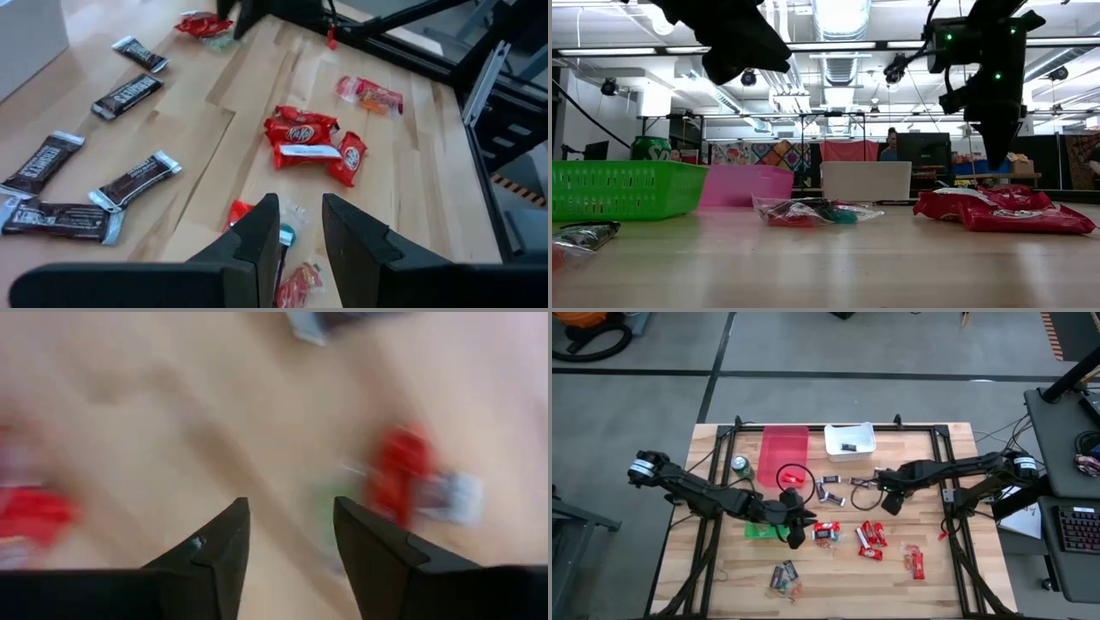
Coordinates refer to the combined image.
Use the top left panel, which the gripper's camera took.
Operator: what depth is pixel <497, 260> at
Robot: around 0.326 metres
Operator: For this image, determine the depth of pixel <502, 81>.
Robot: around 0.579 metres
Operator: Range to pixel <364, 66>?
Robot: around 0.507 metres
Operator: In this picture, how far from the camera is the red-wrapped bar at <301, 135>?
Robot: around 0.330 metres
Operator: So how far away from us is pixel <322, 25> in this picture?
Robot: around 0.524 metres
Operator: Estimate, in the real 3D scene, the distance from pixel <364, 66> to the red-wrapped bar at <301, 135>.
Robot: around 0.261 metres
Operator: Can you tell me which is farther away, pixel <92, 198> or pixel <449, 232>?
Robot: pixel <449, 232>
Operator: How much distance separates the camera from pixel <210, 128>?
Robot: around 0.327 metres
